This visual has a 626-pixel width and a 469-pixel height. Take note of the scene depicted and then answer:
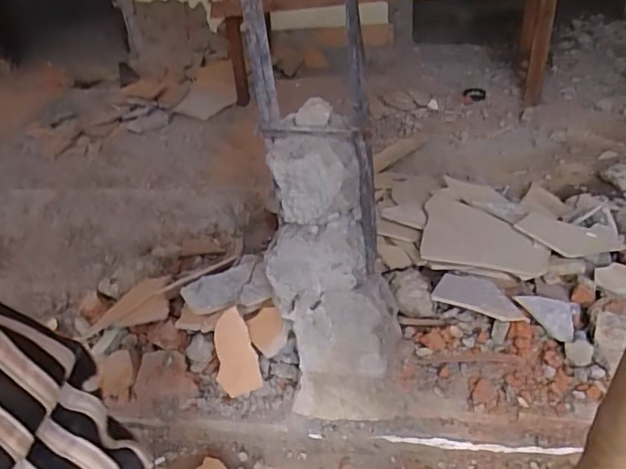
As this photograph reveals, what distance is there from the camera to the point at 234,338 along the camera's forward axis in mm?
922

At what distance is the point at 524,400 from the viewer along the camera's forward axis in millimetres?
855

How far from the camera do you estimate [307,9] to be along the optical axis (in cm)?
171.5

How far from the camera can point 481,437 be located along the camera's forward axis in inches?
34.18

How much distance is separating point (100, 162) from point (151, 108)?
12.09 inches

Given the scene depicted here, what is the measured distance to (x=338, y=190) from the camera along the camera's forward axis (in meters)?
0.660

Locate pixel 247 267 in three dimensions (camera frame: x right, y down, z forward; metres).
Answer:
(-0.123, 0.063, 1.011)

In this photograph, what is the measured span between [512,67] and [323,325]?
1638 mm

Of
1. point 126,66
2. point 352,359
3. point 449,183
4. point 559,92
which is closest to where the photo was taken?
point 352,359

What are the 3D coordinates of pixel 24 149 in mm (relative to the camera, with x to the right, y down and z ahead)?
(-1098, -324, 2043)

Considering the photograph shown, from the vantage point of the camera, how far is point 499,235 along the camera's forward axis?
1.076 metres

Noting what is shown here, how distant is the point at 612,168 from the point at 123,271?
1.260 meters

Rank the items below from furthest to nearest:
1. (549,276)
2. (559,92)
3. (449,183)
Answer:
(559,92) → (449,183) → (549,276)

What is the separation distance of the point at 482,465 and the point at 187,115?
152.9cm

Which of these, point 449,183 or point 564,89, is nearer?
point 449,183

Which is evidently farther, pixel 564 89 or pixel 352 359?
pixel 564 89

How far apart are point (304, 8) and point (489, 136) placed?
2.336 ft

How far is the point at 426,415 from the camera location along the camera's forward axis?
88.5cm

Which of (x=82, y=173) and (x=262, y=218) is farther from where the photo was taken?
(x=82, y=173)

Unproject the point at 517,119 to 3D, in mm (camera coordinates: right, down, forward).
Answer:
(665, -375, 1749)

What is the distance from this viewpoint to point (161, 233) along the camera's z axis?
4.790 ft

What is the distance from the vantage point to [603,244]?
3.613 feet

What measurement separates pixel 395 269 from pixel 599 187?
75.6 cm
